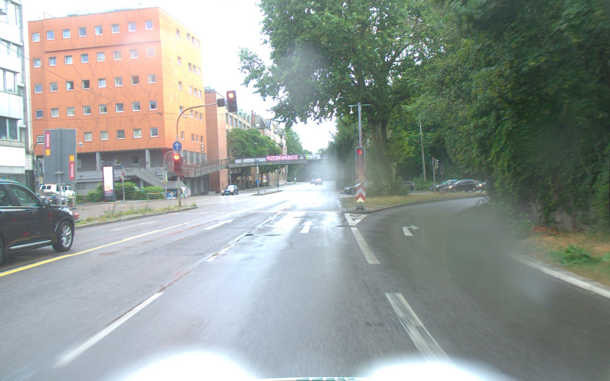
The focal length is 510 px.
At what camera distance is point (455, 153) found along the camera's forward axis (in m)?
22.2

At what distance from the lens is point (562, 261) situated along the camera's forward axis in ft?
30.5

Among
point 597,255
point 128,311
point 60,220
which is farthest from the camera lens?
point 60,220

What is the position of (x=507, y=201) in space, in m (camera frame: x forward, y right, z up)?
(16.61, 6.40, -0.43)

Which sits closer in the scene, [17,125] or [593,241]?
[593,241]

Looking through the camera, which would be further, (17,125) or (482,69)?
(17,125)

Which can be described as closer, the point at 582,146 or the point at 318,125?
the point at 582,146

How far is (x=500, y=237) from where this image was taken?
44.2ft

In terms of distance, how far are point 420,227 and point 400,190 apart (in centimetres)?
2552

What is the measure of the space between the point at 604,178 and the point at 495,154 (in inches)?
188

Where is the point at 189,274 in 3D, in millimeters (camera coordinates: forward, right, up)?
(8699, -2049, -1410)

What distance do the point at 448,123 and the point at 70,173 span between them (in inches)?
612

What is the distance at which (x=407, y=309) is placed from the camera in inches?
252

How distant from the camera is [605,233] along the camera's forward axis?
39.7ft

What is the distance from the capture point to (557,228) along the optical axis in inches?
590

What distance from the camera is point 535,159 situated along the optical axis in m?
16.0

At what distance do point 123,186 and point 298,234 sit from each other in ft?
190

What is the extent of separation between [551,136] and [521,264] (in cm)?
726

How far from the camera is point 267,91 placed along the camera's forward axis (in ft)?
128

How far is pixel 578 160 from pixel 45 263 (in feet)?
46.2

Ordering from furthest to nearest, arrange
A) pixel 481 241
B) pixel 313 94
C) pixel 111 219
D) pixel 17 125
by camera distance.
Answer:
pixel 17 125, pixel 313 94, pixel 111 219, pixel 481 241

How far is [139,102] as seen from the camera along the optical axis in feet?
262

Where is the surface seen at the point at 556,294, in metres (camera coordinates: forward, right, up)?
(7.10, 3.42, -1.42)
